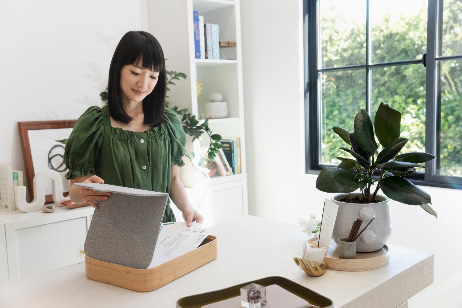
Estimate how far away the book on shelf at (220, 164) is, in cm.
282.4
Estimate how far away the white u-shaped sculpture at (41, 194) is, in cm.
211.9
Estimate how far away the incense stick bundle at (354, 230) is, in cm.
115.7
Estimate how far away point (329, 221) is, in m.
1.188
